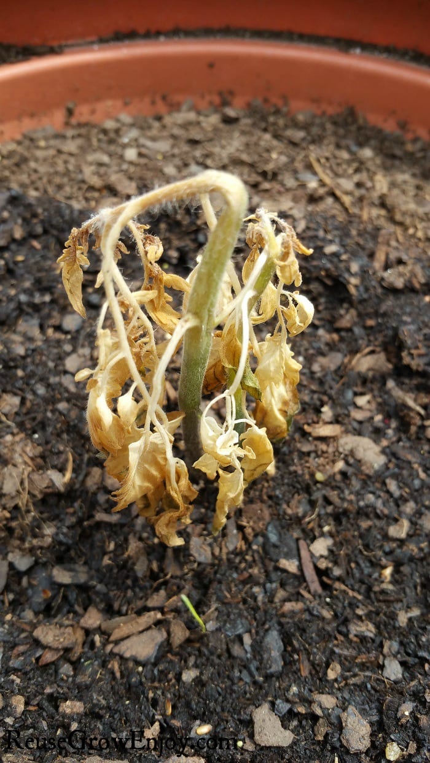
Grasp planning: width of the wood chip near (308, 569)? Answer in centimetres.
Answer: 0.4 cm
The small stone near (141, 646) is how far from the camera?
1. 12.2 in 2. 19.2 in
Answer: 1
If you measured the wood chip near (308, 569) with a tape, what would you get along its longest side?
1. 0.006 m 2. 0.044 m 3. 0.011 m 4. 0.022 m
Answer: 4
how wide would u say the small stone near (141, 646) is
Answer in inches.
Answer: 0.4 in
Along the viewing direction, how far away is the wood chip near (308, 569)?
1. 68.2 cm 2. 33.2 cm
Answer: 2
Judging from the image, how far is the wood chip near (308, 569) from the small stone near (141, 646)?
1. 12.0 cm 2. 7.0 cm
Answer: 2
